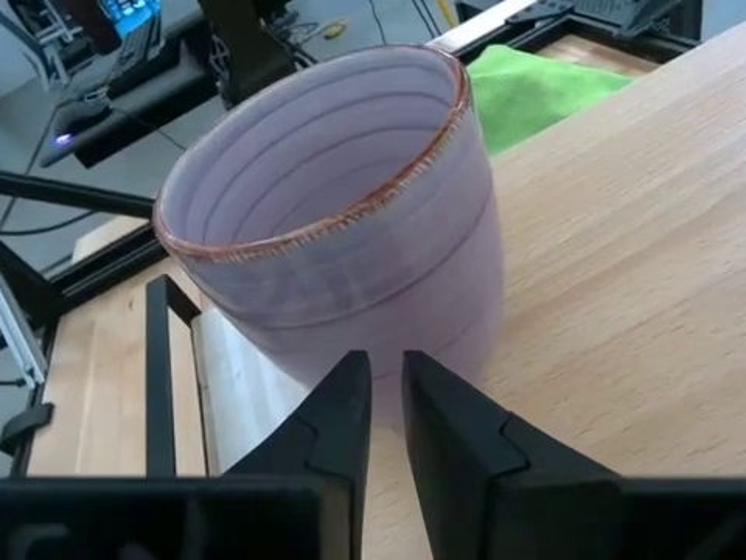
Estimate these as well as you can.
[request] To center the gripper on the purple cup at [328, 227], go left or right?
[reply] Left.
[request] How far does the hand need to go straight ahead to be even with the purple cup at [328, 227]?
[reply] 0.8 centimetres.
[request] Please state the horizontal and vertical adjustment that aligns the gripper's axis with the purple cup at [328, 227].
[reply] Left by 1.4 centimetres / up by 2.9 centimetres.
